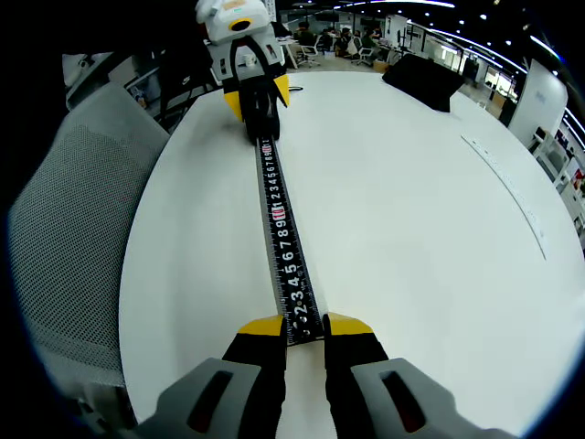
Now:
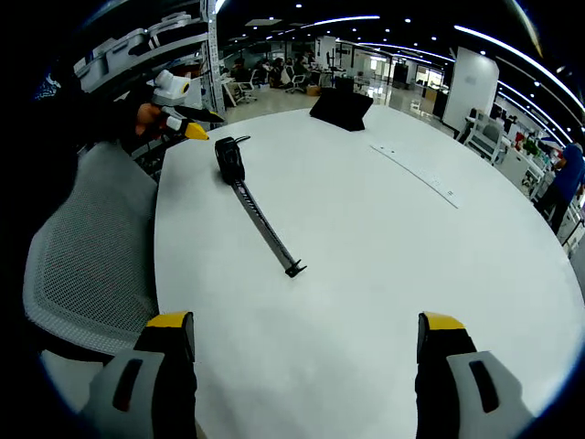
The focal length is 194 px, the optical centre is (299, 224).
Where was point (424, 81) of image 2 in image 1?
[493, 84]
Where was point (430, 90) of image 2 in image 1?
[498, 94]
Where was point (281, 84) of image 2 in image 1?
[346, 54]
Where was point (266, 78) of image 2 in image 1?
[332, 46]
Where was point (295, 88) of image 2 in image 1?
[362, 60]
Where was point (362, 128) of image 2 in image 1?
[447, 111]
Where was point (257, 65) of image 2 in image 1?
[322, 32]
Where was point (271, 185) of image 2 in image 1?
[321, 156]
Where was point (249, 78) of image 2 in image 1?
[313, 42]
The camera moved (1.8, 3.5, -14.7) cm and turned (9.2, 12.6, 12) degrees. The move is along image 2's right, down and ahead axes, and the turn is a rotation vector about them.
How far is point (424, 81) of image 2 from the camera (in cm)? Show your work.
Same point in image 1: (493, 84)
Lens distortion: too large to triangulate
Depth ≈ 371.7 cm
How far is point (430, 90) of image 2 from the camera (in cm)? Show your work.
Same point in image 1: (498, 94)
Lens distortion: too large to triangulate
Depth ≈ 372.1 cm
